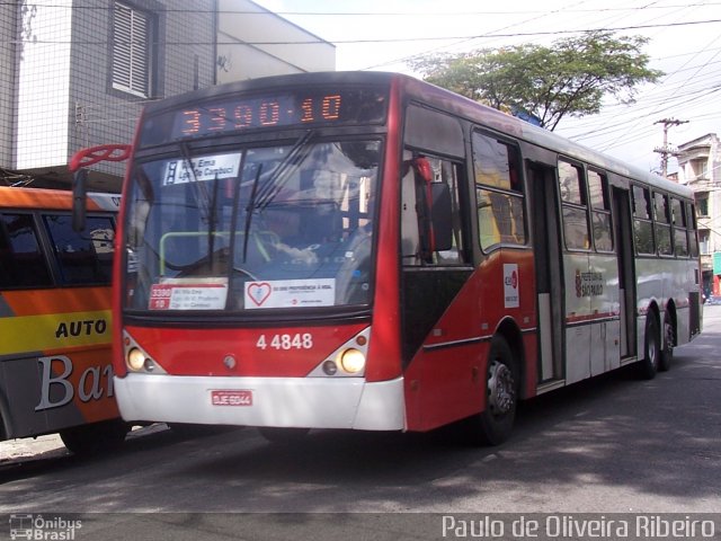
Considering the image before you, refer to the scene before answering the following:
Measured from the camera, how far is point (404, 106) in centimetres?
560

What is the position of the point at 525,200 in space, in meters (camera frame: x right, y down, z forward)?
(1.67, -0.71, 7.65)

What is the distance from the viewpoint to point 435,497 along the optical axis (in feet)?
17.5

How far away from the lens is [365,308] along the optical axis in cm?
521

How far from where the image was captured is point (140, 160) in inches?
244

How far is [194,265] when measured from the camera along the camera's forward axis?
18.9 ft

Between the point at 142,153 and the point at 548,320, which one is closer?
the point at 142,153

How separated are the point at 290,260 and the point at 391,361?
103cm

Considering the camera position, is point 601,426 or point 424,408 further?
point 601,426

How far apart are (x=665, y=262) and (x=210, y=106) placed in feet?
28.9

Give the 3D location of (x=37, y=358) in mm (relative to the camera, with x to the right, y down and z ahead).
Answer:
(-2770, 759, 6492)

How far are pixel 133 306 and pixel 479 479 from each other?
302 cm

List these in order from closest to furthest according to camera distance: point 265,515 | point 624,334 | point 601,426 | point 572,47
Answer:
1. point 265,515
2. point 601,426
3. point 624,334
4. point 572,47

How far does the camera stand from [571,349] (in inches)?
332

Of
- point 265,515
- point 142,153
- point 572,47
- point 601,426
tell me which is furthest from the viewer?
point 572,47

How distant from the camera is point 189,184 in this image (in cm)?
589

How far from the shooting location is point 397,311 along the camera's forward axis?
17.2 ft

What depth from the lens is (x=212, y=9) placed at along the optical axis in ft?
50.5

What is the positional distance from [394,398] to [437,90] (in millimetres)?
2604

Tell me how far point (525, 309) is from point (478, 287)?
46.5 inches

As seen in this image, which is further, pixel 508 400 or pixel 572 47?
pixel 572 47

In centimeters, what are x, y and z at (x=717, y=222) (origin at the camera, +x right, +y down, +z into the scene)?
(2668, -358, 5659)

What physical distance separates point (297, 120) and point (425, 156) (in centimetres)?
103
